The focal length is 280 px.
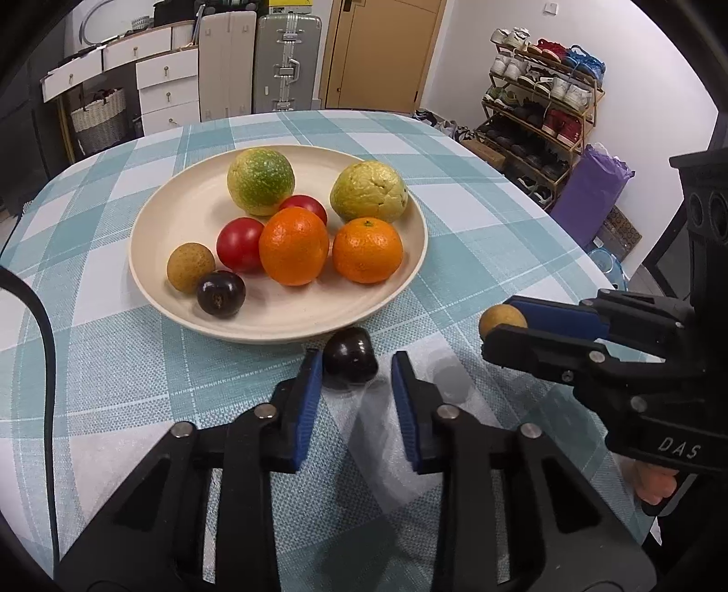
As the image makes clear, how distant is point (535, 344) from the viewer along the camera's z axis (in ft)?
0.301

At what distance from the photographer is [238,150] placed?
0.694 feet

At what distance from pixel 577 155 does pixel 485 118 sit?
0.811 m

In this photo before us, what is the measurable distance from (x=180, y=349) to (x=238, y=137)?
0.286 m

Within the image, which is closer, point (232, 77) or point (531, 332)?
point (531, 332)

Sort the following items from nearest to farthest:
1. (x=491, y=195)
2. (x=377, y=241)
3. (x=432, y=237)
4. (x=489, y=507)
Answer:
(x=489, y=507)
(x=377, y=241)
(x=432, y=237)
(x=491, y=195)

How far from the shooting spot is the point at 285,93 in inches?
48.01

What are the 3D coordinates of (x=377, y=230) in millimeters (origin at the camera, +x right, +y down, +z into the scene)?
(11, -29, 148)

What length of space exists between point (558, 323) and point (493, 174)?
311 millimetres

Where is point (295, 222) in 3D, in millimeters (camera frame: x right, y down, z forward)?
(-30, -31, 132)

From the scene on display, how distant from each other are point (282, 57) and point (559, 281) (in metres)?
1.557

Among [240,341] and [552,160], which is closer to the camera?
[240,341]

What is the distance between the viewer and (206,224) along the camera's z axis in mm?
179

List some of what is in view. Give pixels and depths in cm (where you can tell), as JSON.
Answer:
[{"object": "table stand suitcases", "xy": [282, 59], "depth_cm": 106.4}, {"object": "shoe rack", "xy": [542, 105], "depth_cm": 107.9}, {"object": "black cable", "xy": [50, 372]}, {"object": "cream plate", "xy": [191, 205], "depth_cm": 18.4}, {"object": "purple bag", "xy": [587, 191], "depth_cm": 95.7}]

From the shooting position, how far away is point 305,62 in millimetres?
1128

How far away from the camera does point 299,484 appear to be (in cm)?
9.4

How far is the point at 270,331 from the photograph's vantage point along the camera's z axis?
0.130 m

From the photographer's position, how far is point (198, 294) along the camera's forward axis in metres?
0.121
